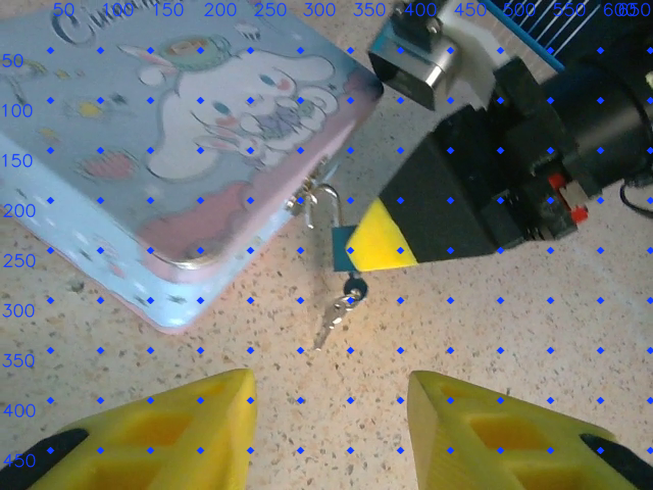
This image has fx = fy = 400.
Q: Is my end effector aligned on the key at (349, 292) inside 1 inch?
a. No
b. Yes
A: a. No
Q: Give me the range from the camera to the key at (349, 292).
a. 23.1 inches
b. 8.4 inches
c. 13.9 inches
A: b. 8.4 inches
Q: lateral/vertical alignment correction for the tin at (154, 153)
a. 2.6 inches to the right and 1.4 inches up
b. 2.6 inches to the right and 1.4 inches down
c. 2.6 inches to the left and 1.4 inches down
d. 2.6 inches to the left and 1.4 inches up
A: d. 2.6 inches to the left and 1.4 inches up
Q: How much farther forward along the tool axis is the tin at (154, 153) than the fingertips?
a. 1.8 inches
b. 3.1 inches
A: b. 3.1 inches
